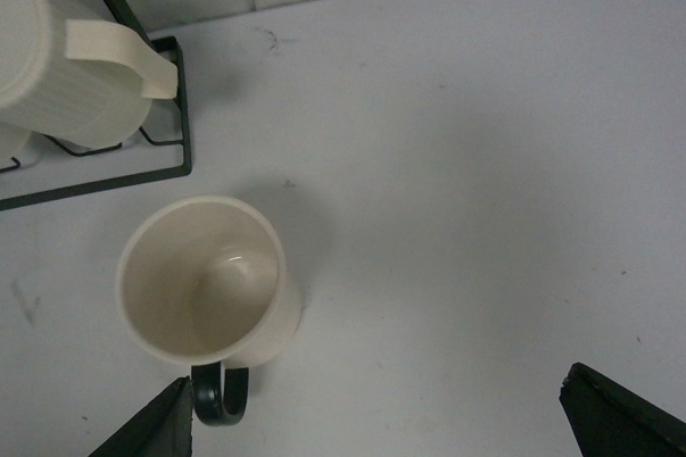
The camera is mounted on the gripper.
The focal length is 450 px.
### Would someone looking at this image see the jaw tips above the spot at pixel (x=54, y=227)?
no

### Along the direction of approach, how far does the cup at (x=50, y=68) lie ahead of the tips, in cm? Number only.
15.1

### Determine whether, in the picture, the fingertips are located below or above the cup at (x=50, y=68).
below

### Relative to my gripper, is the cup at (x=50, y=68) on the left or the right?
left

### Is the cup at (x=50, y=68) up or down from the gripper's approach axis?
up

